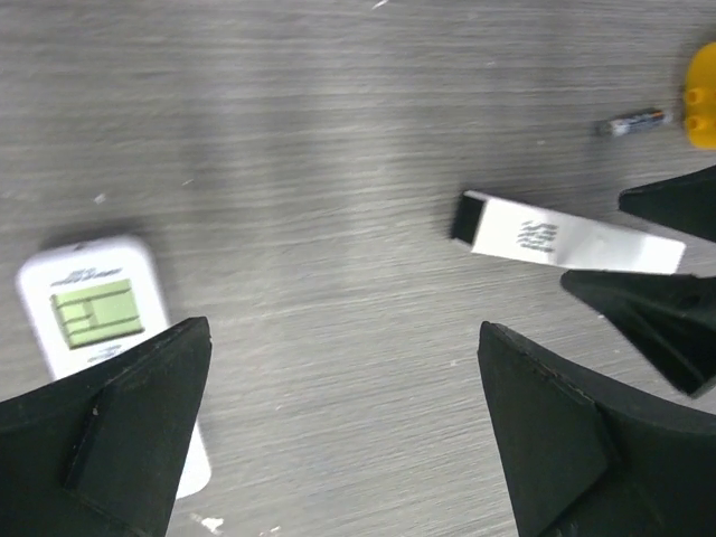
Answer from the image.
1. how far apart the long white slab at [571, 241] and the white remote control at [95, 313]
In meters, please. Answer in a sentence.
The straight-line distance between the long white slab at [571, 241] and the white remote control at [95, 313] is 0.237 metres.
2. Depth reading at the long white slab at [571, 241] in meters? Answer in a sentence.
From the viewpoint of this photo, the long white slab at [571, 241] is 0.264 metres away.
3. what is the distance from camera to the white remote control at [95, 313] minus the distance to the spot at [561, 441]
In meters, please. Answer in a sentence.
The depth of the white remote control at [95, 313] minus the depth of the spot at [561, 441] comes out to 0.106 metres.
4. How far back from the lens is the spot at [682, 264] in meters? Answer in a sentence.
The spot at [682, 264] lies at roughly 0.340 metres from the camera.
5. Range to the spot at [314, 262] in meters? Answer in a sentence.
In camera coordinates, the spot at [314, 262] has a depth of 0.245 metres.
